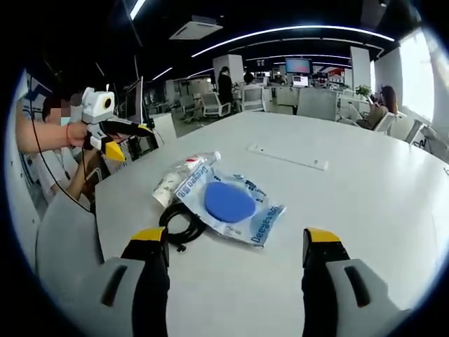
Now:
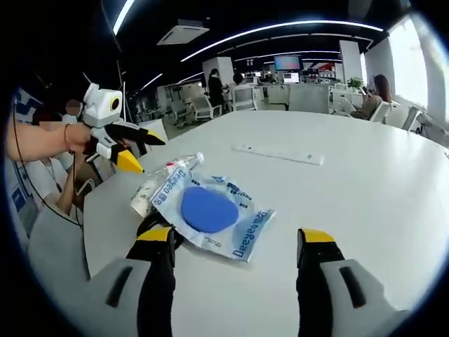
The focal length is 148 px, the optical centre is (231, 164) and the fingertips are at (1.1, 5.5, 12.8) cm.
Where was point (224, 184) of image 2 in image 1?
[243, 182]
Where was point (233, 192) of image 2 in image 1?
[250, 189]
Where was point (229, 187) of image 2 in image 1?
[247, 184]
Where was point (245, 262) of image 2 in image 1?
[262, 247]
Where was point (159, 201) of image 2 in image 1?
[183, 193]
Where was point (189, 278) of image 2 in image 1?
[211, 261]
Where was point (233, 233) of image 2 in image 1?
[251, 223]
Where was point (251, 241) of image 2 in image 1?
[266, 229]
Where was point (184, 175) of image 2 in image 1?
[206, 171]
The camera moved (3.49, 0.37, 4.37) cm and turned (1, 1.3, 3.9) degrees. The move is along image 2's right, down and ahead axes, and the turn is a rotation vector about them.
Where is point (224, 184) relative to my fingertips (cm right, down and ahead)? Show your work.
In image 1: (243, 182)
Lens distortion: small
Without the rotation = (243, 182) rotated by (-1, -1.3, -3.9) degrees = (241, 184)
Shift in x = 241 - 224 = 17 px
Pixels from centre = 241 - 231 = 10 px
Depth = (focal length × move right - pixels from centre × move ahead) / shift = (148 × 3.49 - 10 × 4.37) / 17 = (516.52 - 43.7) / 17 = 472.82 / 17 = 27.8 cm
Right of the camera ≈ -1.3 cm
Down from the camera ≈ 4.0 cm
Offset = (right, down, depth) - fingertips = (-1.3, 4.0, 27.8) - (1.1, 5.5, 12.8) = (-2.4, -1.5, 15.0) cm
Would the fingertips close on that exact spot? no
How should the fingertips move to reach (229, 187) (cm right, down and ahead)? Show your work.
In image 1: (247, 184)
Lens distortion: small
Without the rotation = (247, 184) rotated by (-1, -1.3, -3.9) degrees = (245, 186)
Shift in x = 245 - 229 = 16 px
Pixels from centre = 245 - 231 = 14 px
Depth = (focal length × move right - pixels from centre × move ahead) / shift = (148 × 3.49 - 14 × 4.37) / 16 = (516.52 - 61.18) / 16 = 455.34 / 16 = 28.5 cm
Right of the camera = (x - centre x) × depth / focal length = (229 - 231) × 28.5 / 148 = -0.4 cm
Down from the camera = (y - centre y) × depth / focal length = (187 - 164) × 28.5 / 148 = 4.4 cm
Offset = (right, down, depth) - fingertips = (-0.4, 4.4, 28.5) - (1.1, 5.5, 12.8) = (-1.5, -1.1, 15.7) cm
Would the fingertips close on that exact spot? no
